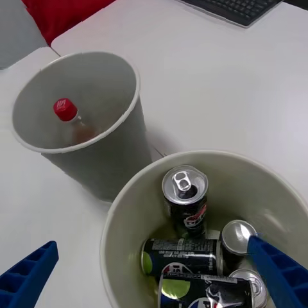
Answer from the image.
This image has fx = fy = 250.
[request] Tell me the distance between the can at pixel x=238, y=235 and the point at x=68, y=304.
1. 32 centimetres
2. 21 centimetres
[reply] 1
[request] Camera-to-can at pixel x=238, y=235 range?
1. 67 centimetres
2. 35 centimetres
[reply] 2
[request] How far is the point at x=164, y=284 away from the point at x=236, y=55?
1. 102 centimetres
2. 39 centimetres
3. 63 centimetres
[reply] 3
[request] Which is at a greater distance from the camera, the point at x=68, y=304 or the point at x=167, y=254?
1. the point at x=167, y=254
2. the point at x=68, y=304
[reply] 2
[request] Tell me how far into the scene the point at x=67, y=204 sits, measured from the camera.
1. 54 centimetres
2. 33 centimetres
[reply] 1
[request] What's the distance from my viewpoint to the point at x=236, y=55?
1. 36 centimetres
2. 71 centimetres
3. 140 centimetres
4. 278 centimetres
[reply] 2
